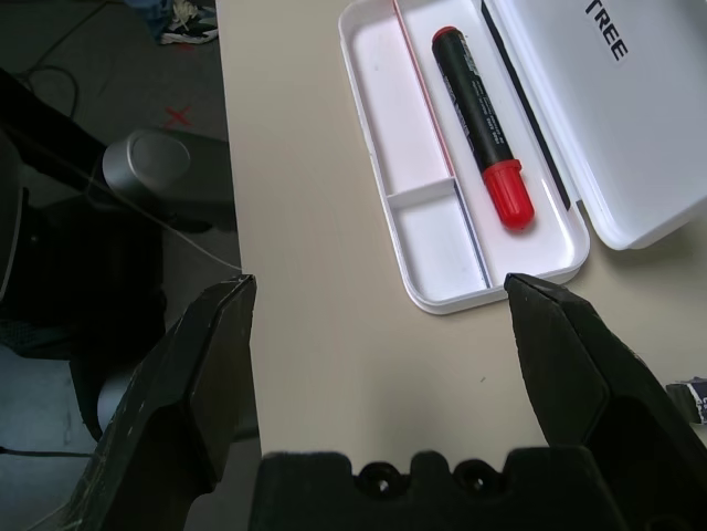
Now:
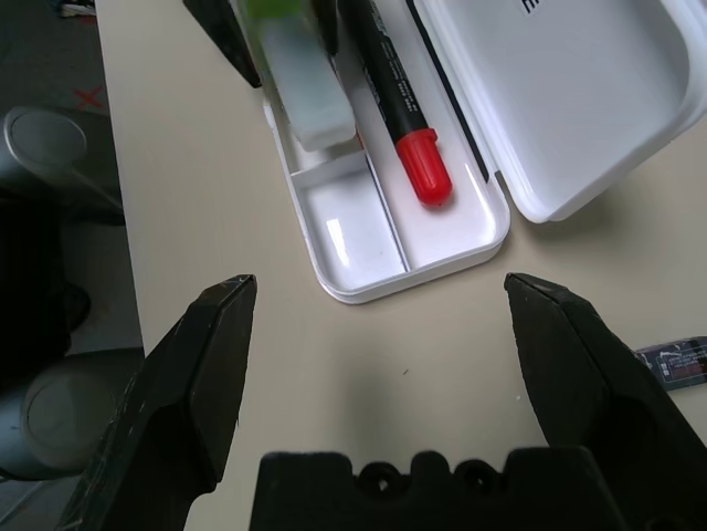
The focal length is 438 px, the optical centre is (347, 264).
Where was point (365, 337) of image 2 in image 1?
[447, 345]
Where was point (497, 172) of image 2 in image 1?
[579, 201]
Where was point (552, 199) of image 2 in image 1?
[633, 228]
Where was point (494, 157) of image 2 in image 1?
[576, 188]
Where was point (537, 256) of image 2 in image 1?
[615, 280]
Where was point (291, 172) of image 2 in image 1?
[386, 194]
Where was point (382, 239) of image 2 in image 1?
[467, 258]
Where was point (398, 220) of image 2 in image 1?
[482, 241]
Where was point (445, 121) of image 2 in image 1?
[530, 152]
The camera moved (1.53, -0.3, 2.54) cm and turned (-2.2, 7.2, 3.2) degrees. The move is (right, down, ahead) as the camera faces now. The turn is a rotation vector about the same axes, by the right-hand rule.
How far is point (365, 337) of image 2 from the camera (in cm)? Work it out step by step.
Same point in image 1: (447, 345)
Lens distortion: small
With the camera's turn undone = (447, 345) rotated by (2.2, -7.2, -3.2) degrees = (394, 322)
Parallax in x = 394 - 365 = 29 px
Pixels from centre = 394 - 347 = 47 px
Depth = (focal length × move right - pixels from centre × move ahead) / parallax = (438 × 1.53 - 47 × 2.54) / 29 = (670.14 - 119.38) / 29 = 550.76 / 29 = 19.0 cm
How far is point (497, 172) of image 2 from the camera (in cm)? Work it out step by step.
Same point in image 1: (579, 201)
Lens distortion: small
With the camera's turn undone = (579, 201) rotated by (2.2, -7.2, -3.2) degrees = (510, 177)
Parallax in x = 510 - 497 = 13 px
Pixels from centre = 510 - 347 = 163 px
Depth = (focal length × move right - pixels from centre × move ahead) / parallax = (438 × 1.53 - 163 × 2.54) / 13 = (670.14 - 414.02) / 13 = 256.12 / 13 = 19.7 cm
